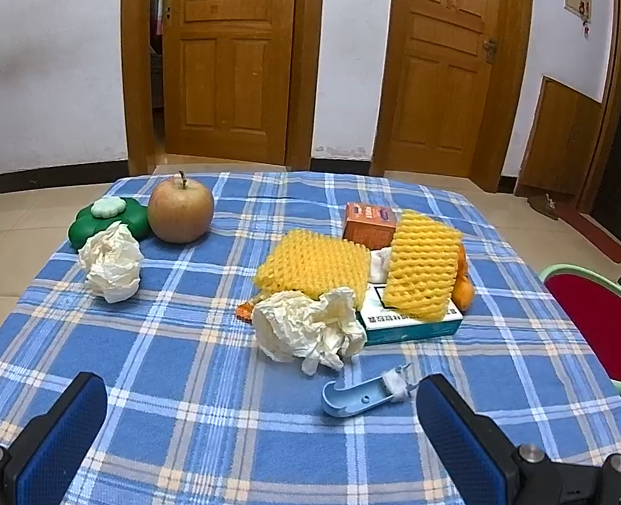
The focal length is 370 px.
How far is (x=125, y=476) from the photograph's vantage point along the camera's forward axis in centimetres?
15.6

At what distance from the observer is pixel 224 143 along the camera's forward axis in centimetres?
213.5

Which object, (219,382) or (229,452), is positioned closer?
(229,452)

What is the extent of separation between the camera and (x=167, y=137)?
2147 mm

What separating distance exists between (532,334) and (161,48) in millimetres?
2432

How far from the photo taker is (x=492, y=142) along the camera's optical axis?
219.7 centimetres

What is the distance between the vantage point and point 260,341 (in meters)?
0.24

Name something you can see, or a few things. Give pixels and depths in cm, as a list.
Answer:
- orange box (368, 224): 34.9 cm
- teal-edged box (411, 325): 27.1 cm
- blue plaid tablecloth (209, 443): 18.6 cm
- apple (180, 211): 33.1 cm

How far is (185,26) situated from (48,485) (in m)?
2.30

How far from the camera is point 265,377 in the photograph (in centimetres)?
23.5

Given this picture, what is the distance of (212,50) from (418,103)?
1.27 m

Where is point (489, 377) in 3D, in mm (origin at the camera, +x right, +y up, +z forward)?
(143, -94, 253)

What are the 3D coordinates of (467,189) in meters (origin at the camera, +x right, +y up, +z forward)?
(1.053, 0.421, 2.282)

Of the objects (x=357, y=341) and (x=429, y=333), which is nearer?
(x=357, y=341)

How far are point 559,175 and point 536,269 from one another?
4.319ft

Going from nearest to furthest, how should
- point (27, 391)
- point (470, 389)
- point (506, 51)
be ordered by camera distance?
point (27, 391) < point (470, 389) < point (506, 51)

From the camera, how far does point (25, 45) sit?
1.25 meters

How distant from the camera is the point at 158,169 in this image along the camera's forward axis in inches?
78.81
